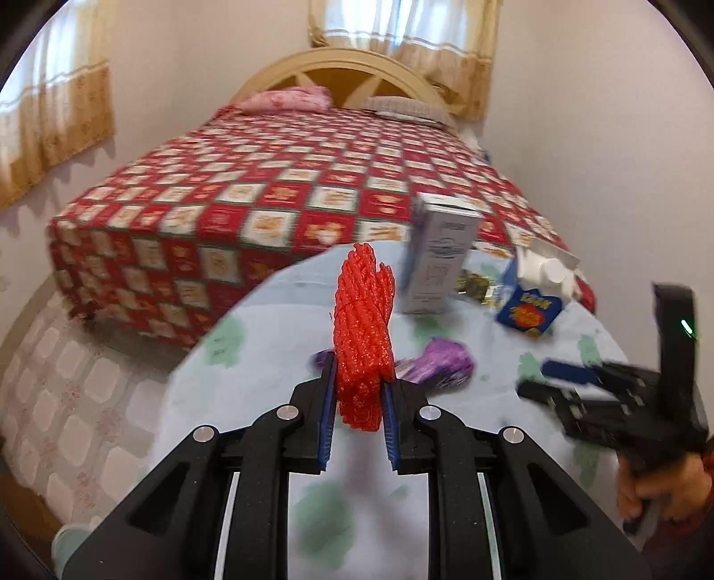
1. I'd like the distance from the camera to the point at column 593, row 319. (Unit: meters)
Roughly 0.315 m.
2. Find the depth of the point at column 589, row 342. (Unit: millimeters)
Roughly 283 mm.
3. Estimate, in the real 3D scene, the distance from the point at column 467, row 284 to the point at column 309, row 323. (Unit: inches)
Roughly 7.9 in.
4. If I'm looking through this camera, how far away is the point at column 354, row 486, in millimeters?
Roughly 168 mm.
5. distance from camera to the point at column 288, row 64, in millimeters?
Roughly 1588 mm.
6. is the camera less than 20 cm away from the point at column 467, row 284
No.
